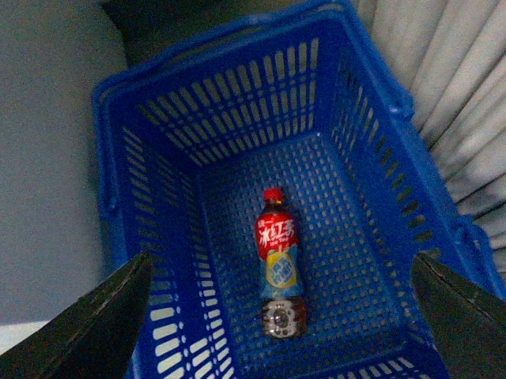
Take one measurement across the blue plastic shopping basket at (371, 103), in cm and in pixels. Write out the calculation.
True span ≈ 31.2 cm
Edges: (125, 242), (440, 176)
Apparent span = sqrt((440 - 125)^2 + (242 - 176)^2) = 322 px
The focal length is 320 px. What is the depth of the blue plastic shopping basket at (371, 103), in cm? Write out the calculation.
Depth = focal length * true span / apparent span = 320 * 31.2 / 322 = 31.0 cm
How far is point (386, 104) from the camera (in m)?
0.305
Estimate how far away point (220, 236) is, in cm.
54.4
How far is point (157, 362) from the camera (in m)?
0.319
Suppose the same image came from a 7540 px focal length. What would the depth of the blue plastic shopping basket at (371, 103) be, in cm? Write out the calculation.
Depth = focal length * true span / apparent span = 7540 * 31.2 / 322 = 730.6 cm
